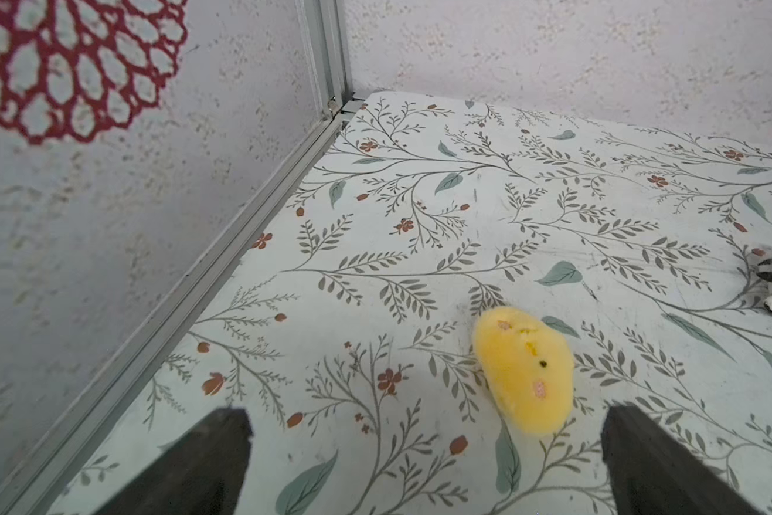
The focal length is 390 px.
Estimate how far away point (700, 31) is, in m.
0.373
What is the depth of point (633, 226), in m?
0.296
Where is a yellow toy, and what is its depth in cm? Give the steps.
Pixel: (523, 353)
Edges: (489, 385), (570, 350)
Size in pixels = √((570 - 489)² + (385 - 350)²) = 88 px
Real size ≈ 4.5 cm
Depth = focal length × real size / size in pixels = 390 × 4.5 / 88 = 19.9 cm
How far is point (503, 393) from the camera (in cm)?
19.3
